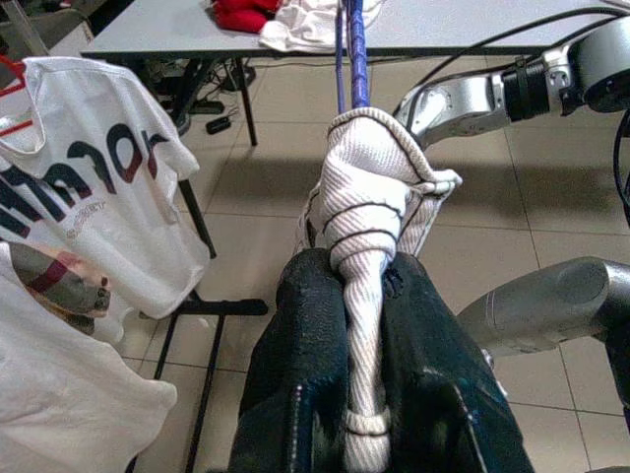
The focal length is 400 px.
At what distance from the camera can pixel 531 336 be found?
0.514 meters

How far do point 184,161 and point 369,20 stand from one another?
430 millimetres

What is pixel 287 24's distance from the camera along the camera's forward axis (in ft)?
2.298

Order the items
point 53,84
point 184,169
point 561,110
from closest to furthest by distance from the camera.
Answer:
1. point 561,110
2. point 53,84
3. point 184,169

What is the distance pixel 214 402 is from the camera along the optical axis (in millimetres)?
973

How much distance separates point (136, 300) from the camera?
2.631ft

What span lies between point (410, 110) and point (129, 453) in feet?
2.365

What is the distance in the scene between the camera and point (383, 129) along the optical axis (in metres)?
0.087

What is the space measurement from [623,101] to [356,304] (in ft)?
1.439

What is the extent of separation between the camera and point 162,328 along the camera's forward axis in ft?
3.627

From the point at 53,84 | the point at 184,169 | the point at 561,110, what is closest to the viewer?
the point at 561,110

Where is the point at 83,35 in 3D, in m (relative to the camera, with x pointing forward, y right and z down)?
(1.125, -0.670, -0.595)

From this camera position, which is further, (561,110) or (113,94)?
(113,94)

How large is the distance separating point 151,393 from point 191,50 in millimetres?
610

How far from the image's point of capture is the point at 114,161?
0.651 metres

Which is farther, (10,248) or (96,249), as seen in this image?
(96,249)

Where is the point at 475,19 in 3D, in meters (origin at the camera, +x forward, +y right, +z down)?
(0.725, 0.295, -0.414)

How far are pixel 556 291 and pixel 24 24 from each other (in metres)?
0.784

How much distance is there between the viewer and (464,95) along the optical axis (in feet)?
1.368

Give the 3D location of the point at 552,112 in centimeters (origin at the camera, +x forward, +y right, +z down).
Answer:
(39.8, 23.9, -13.2)

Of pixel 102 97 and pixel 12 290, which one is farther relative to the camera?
pixel 102 97

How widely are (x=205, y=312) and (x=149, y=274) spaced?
1.124 ft

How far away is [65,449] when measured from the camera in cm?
61.3
